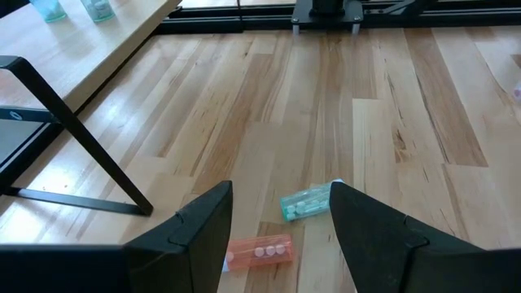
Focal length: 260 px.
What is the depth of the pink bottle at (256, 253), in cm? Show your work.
Physical span ≈ 2.2 cm
Edge pixels: (254, 238), (258, 264)
Span in the image = √((258 - 254)² + (264 - 238)²) = 26 px
Depth = focal length × physical span / span in the image = 260 × 2.2 / 26 = 22.0 cm
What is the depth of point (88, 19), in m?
0.261
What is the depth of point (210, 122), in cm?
35.4
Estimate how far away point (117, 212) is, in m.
0.278
